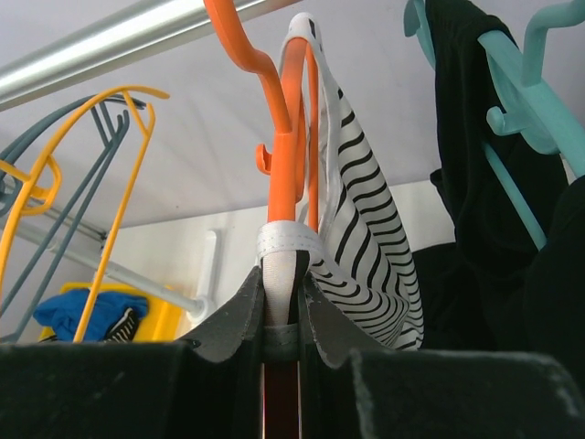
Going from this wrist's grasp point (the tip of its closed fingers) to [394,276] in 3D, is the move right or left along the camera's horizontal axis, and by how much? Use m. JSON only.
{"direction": "right", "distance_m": 0.068}

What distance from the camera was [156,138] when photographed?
66.9 cm

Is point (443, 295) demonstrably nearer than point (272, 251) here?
No

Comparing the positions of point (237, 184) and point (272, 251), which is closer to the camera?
point (272, 251)

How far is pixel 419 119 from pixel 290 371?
0.539m

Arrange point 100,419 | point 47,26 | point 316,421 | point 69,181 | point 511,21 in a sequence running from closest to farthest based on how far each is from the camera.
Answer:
point 100,419
point 316,421
point 511,21
point 47,26
point 69,181

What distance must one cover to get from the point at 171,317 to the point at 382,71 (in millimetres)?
623

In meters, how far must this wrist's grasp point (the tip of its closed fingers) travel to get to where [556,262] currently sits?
0.119

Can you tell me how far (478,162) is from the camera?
0.238m

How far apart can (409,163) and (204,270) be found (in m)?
0.477

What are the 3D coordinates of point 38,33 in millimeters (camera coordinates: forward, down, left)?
(486, -260, 348)

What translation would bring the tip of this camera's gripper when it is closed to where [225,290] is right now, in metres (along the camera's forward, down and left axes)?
(0.609, 0.123, 0.138)

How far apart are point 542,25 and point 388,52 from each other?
15.15 inches

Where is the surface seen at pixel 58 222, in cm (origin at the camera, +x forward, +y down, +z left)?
(42.5, 0.0, 28.0)

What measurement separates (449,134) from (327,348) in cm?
23.5

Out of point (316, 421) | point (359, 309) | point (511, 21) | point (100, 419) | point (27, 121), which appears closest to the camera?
point (100, 419)

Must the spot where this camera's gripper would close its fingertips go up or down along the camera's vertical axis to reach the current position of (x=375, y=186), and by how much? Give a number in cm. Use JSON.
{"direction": "up", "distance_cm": 4.0}

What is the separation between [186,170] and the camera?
29.45 inches

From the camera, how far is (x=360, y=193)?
19.6cm

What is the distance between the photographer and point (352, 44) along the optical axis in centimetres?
46.5

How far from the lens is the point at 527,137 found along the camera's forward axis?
0.505 feet

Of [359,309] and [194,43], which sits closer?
[359,309]

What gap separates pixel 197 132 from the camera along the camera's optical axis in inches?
25.30

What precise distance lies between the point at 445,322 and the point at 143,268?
2.311 ft

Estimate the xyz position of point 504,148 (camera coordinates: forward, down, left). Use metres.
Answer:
(0.221, -0.046, -0.131)

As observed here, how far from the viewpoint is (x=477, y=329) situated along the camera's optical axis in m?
0.497

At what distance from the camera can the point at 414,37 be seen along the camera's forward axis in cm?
44.4
